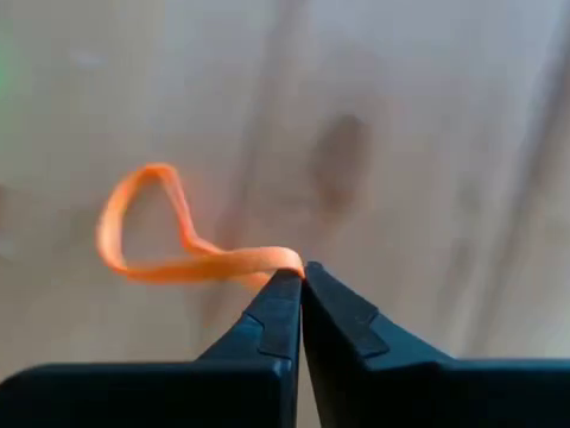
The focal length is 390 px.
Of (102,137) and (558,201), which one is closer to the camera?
(102,137)

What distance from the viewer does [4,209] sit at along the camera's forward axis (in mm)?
113

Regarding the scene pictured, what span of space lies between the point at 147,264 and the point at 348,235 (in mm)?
66

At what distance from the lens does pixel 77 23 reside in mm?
112

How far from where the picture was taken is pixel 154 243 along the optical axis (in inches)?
4.74

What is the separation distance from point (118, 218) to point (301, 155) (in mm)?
61

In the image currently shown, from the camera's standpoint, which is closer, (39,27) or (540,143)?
(39,27)

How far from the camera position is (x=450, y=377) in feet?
0.118

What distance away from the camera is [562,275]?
14.1 centimetres

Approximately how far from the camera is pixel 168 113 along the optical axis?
0.387 ft

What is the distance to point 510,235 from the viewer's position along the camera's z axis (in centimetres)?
13.7

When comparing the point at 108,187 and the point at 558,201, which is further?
the point at 558,201

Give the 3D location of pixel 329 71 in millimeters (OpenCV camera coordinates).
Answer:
(14, -46, 124)

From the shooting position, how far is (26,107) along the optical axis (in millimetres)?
112

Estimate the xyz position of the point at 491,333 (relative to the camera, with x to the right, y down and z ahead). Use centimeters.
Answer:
(7.3, 4.2, 13.9)

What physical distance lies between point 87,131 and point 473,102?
12.6 centimetres

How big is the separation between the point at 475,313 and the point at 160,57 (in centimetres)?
13.5
